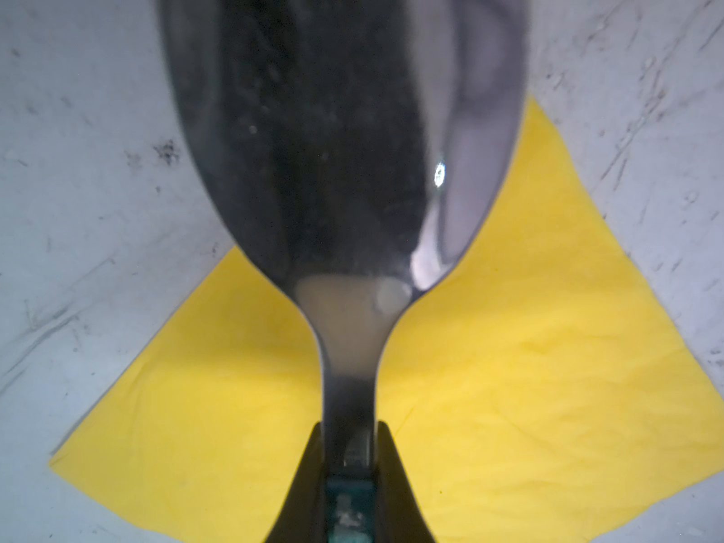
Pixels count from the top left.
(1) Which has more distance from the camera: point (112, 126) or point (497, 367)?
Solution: point (497, 367)
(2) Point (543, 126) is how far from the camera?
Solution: 3.4 inches
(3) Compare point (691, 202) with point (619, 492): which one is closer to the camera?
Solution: point (691, 202)
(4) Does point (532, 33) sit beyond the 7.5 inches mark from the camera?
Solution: no
